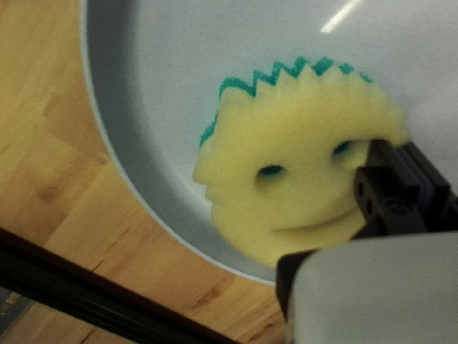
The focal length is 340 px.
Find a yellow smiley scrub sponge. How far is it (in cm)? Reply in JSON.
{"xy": [291, 132], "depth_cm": 14.1}
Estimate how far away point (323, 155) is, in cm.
14.9
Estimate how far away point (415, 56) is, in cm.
16.6
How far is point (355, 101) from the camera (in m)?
0.14
